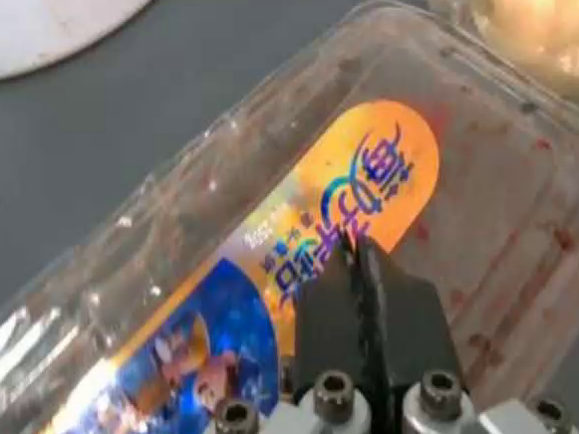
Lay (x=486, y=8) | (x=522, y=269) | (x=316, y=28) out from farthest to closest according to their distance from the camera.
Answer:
1. (x=316, y=28)
2. (x=486, y=8)
3. (x=522, y=269)

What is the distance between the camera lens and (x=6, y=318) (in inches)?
6.95

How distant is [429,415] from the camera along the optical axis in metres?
0.089

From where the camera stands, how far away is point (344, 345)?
10.5 cm

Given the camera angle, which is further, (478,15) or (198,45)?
(198,45)

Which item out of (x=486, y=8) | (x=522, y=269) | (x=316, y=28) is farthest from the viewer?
(x=316, y=28)

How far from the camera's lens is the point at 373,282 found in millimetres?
119

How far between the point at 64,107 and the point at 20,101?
2.5 centimetres

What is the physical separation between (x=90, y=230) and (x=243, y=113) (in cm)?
7.0

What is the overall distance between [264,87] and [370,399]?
0.457ft

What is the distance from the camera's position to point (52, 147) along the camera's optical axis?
0.219 metres

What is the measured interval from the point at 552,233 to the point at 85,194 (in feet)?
0.579

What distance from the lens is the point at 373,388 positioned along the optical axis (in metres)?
0.100

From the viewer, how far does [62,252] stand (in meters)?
0.189

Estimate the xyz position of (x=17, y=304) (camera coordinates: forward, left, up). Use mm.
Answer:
(179, 98, -24)

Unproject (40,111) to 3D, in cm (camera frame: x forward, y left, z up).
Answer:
(23.2, 11.4, 3.6)

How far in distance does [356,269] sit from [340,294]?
11mm

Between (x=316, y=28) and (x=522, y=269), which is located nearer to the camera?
(x=522, y=269)

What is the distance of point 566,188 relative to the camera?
16.3cm

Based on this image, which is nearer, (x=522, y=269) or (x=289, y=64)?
(x=522, y=269)

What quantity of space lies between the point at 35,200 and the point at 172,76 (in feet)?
0.234

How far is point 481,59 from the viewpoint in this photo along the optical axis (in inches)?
7.50

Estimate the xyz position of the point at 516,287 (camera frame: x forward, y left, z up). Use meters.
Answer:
(0.149, -0.072, -0.017)
